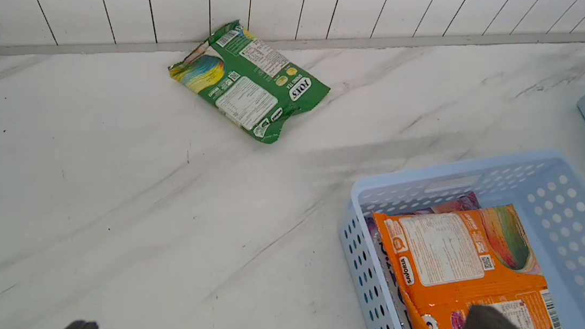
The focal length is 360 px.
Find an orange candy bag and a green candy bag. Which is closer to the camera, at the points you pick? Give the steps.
Orange candy bag: at (464, 261), depth ≈ 32.7 cm
Green candy bag: at (235, 71), depth ≈ 47.5 cm
Depths: 32.7 < 47.5
Closer to the camera: orange candy bag
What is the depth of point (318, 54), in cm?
53.9
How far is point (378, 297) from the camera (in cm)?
31.9
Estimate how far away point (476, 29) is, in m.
0.613
